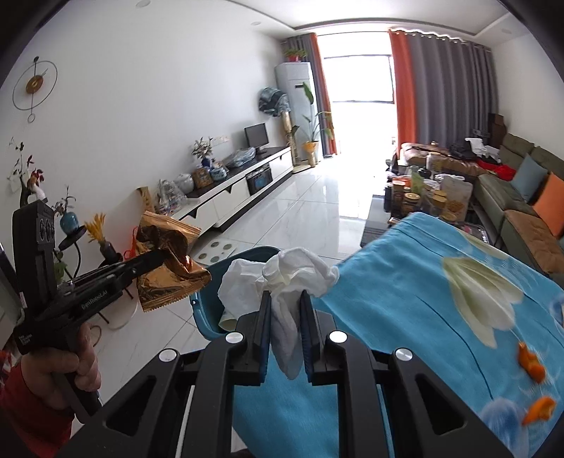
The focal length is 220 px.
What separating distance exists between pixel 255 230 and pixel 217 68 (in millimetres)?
1937

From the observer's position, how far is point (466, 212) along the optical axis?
2.499ft

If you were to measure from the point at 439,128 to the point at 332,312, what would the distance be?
361.9 cm

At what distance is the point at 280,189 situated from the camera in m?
2.552

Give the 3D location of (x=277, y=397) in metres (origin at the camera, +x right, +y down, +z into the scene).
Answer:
(-0.006, 0.141, 0.165)

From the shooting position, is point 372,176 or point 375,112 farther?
point 375,112

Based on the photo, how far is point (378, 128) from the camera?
3.020 metres

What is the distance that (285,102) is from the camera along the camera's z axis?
2578 mm

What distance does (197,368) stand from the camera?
0.064m

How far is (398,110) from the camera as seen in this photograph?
2494mm

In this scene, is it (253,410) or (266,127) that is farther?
(266,127)

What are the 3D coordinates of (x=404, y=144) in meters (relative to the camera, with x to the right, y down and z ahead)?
(1.616, -1.341, 2.338)

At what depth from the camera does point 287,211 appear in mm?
2076

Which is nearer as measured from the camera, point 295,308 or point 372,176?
point 295,308

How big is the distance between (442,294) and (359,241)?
1.374 m

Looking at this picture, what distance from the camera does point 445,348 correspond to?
0.162 metres

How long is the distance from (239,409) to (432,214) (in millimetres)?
1016

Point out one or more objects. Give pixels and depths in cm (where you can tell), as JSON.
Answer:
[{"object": "wrapper", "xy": [169, 268]}, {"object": "blue cloth-covered table", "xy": [405, 282], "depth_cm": 24.7}, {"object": "bin", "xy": [206, 317]}, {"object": "cluttered coffee table", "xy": [423, 197], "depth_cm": 86.7}]
